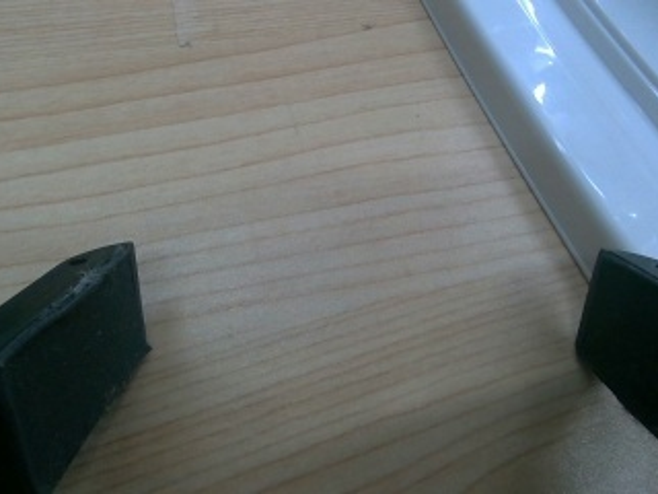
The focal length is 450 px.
Q1. The point at (x=585, y=89) is how far from the camera? (Unit: cm) A rough figure will do. Reply in plain English.
A1. The distance from the camera to the point at (x=585, y=89) is 12 cm.

Q2. What's the z-distance of the point at (x=181, y=140) from the camera? (Unit: cm) A rough figure will do. Reply in plain English.
A2. The camera sees the point at (x=181, y=140) at a depth of 12 cm.

Q3. From the camera's point of view, is the point at (x=348, y=27) or the point at (x=188, y=451) farther away? Reply in plain English.
A3. Of the point at (x=188, y=451) and the point at (x=348, y=27), the more distant from the viewpoint is the point at (x=348, y=27).

Q4. How far does the camera sit from the point at (x=286, y=66)? (Unit: cm) A rough figure will do. Reply in plain English.
A4. From the viewpoint of this photo, the point at (x=286, y=66) is 13 cm away.

Q5. What is the Euclidean distance between the point at (x=348, y=27) and the point at (x=634, y=455)? (Unit: cm) A rough figure will do. Reply in plain English.
A5. The actual distance between the point at (x=348, y=27) and the point at (x=634, y=455) is close to 13 cm.

Q6. What's the distance to the point at (x=634, y=455) from the camera position? (Unit: cm) A rough figure will do. Reply in plain English.
A6. The point at (x=634, y=455) sits 9 cm from the camera.

